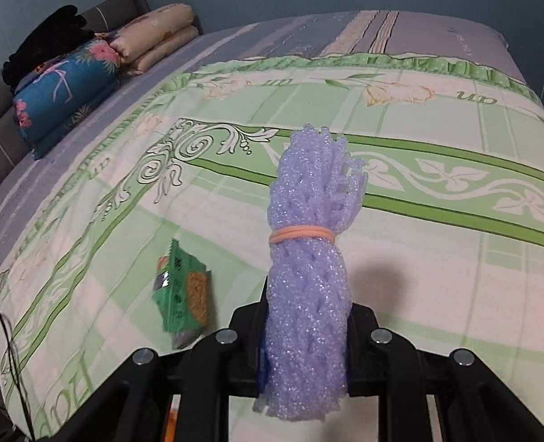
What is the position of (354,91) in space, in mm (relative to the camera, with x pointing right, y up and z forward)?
(121, 196, 372)

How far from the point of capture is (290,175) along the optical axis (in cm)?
11.5

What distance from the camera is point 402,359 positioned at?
0.065 metres

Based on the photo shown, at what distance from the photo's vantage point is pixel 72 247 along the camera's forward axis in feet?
1.227

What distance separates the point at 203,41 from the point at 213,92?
1117 mm

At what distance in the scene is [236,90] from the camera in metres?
0.511

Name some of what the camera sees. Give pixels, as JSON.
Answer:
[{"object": "blue floral pillow", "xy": [63, 89]}, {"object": "purple foam fruit net", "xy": [311, 281]}]

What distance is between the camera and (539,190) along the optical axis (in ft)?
0.567

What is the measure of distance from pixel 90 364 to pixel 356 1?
155.7 centimetres

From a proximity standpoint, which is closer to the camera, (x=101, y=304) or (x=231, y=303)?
(x=231, y=303)

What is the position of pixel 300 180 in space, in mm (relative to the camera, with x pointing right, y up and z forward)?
(11, 16, 111)

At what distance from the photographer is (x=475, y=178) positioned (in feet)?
0.696

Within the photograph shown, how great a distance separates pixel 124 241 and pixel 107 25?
1989 millimetres

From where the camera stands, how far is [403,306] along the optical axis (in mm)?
181

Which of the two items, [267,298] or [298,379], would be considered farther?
[267,298]

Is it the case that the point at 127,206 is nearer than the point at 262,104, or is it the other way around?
the point at 127,206

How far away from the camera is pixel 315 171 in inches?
4.33

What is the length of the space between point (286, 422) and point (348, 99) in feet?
1.287
